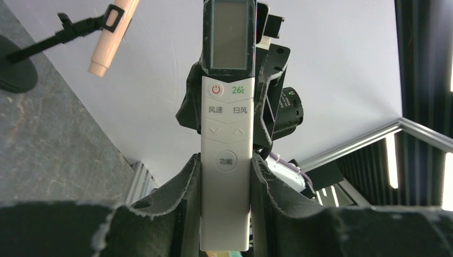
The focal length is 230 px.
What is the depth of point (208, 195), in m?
0.125
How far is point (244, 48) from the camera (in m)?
0.123
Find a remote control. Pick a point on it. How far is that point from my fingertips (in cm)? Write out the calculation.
Where the fingertips would meet: pixel (226, 159), depth ≈ 14.9 cm
Remote control: pixel (230, 14), depth ≈ 12.1 cm
Forward = object depth - fingertip depth = 12.1 - 14.9 = -2.8 cm
Right of the fingertips ≈ 0.2 cm
Down from the fingertips ≈ -8.0 cm
Distance = sqrt(forward^2 + right^2 + down^2) = sqrt((-2.8)^2 + 0.2^2 + (-8.0)^2) = 8.5 cm
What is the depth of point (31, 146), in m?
0.402
